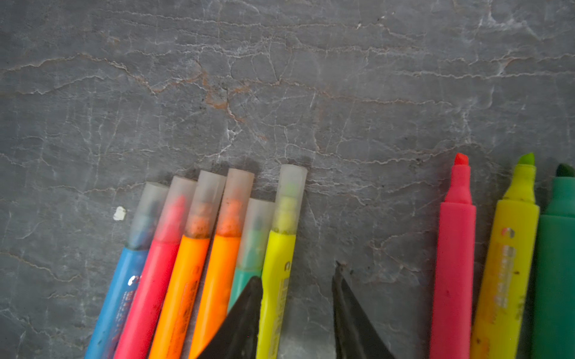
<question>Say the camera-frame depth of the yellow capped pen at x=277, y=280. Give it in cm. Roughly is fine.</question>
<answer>Roughly 11 centimetres from the viewpoint.</answer>
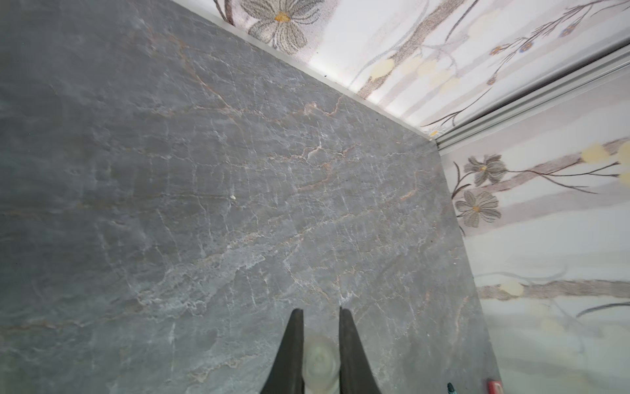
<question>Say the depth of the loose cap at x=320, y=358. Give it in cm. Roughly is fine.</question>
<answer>Roughly 7 centimetres from the viewpoint.</answer>
